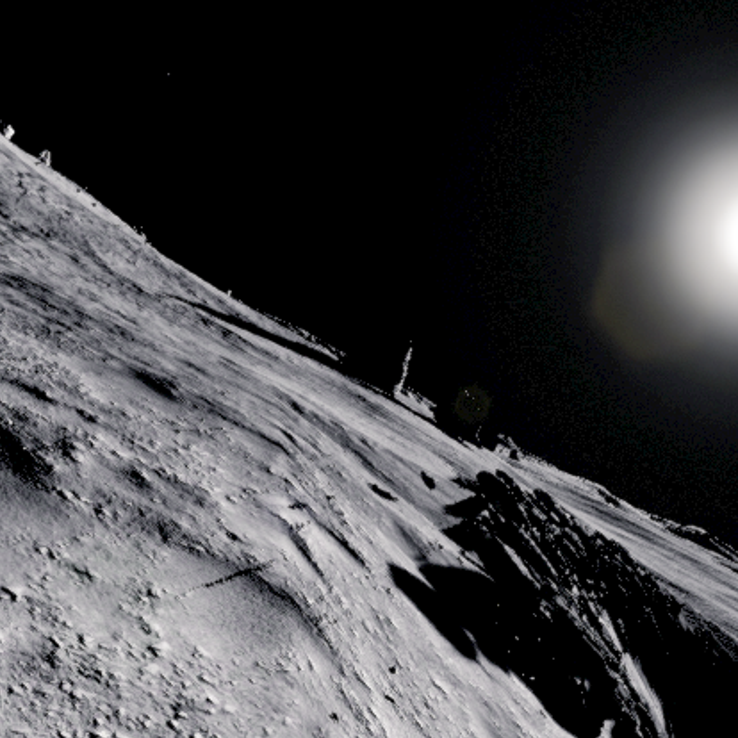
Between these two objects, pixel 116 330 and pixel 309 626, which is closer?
pixel 309 626

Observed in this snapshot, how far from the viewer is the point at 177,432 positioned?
547 cm

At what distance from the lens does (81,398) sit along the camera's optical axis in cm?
495

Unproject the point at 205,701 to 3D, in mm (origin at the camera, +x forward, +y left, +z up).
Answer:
(1937, 591, -1207)

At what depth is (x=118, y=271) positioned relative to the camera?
3621cm

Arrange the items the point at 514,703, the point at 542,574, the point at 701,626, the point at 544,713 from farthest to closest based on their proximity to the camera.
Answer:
the point at 701,626
the point at 542,574
the point at 544,713
the point at 514,703

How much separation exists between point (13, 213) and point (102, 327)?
29.4 m

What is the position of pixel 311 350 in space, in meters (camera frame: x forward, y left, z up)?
(58.85, 5.77, 1.44)

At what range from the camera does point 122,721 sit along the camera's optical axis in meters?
1.68

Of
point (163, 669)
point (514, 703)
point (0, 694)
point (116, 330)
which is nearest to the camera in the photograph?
point (0, 694)

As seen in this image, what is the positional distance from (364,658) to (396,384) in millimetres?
59478

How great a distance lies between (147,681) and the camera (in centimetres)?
190

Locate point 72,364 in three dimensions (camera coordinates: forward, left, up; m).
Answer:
(6.18, 3.10, -0.01)

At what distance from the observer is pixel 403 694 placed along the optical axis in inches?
138

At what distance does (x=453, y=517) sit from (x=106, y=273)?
2327 cm

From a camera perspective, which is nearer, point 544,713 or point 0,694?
point 0,694

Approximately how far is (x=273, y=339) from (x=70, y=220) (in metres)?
16.4

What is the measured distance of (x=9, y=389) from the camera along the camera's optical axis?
4215mm

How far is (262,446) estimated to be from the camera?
6584 mm

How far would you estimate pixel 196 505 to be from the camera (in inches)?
148

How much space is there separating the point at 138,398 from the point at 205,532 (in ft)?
10.2

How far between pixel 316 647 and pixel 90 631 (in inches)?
47.0

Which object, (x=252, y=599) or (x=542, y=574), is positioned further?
(x=542, y=574)
